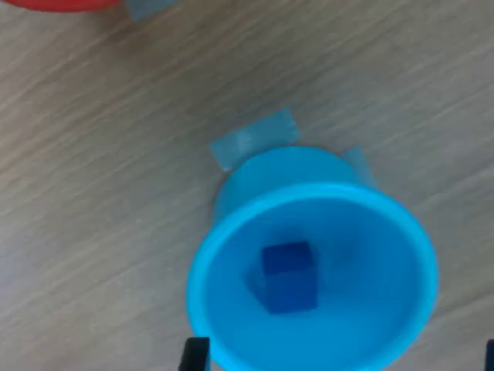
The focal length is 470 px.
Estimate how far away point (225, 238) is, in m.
0.179
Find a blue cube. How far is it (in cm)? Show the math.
Position in the image: (289, 267)
Opposite edges: (287, 244), (293, 312)
Size in the image = √((293 - 287)² + (312 - 244)²) = 68 px
Actual size ≈ 3.6 cm
Depth = focal length × actual size / size in the image = 470 × 3.6 / 68 = 24.9 cm
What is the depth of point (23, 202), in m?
0.248
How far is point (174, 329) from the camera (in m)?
0.283
